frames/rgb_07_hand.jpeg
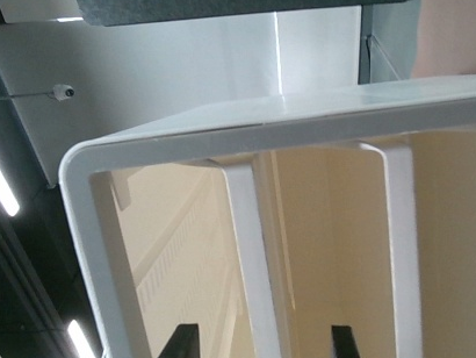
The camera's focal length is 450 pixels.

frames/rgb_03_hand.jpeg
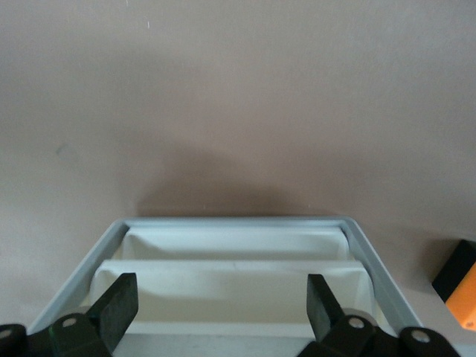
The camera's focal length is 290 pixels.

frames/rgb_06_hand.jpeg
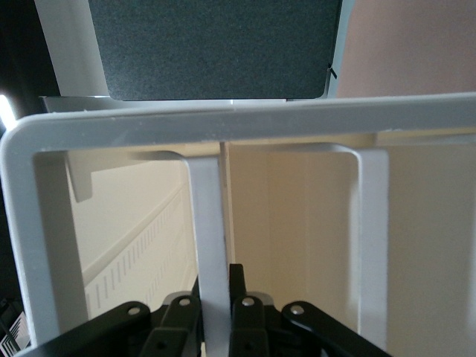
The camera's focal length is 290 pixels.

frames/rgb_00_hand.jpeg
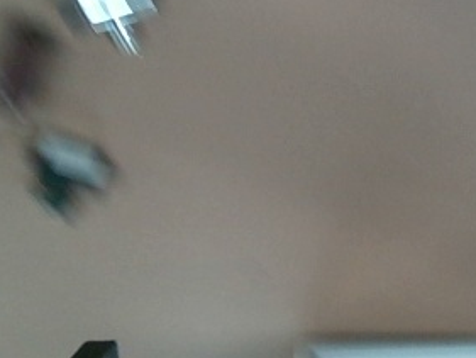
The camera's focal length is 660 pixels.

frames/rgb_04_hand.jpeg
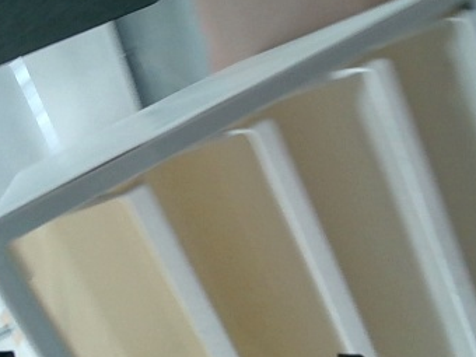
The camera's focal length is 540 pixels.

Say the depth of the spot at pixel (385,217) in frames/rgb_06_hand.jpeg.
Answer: 0.118 m
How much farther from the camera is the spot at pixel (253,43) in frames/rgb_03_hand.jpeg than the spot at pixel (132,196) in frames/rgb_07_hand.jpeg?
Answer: 0.041 m
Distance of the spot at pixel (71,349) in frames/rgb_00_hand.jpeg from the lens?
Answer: 0.655 m
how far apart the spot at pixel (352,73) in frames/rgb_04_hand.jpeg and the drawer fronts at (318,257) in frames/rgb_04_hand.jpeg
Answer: 0.094 m
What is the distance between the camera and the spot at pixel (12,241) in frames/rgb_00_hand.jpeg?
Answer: 0.582 m
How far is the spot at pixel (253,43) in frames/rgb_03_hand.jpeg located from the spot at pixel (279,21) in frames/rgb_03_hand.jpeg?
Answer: 0.030 m
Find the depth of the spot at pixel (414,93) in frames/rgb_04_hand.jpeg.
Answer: 0.314 m
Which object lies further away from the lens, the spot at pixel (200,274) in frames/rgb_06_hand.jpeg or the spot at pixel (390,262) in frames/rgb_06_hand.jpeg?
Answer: the spot at pixel (390,262) in frames/rgb_06_hand.jpeg
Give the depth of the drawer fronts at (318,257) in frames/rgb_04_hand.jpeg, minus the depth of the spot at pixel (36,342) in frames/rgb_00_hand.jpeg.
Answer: -0.372 m
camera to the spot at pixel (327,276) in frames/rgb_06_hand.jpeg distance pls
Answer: 0.183 m
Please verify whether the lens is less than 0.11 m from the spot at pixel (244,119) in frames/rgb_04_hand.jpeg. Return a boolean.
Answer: false
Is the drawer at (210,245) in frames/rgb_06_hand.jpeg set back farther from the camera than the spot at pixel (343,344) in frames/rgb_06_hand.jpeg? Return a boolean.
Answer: true
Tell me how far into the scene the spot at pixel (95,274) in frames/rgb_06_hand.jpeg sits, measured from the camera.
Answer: 0.141 m
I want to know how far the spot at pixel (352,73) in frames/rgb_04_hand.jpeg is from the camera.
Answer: 0.277 m
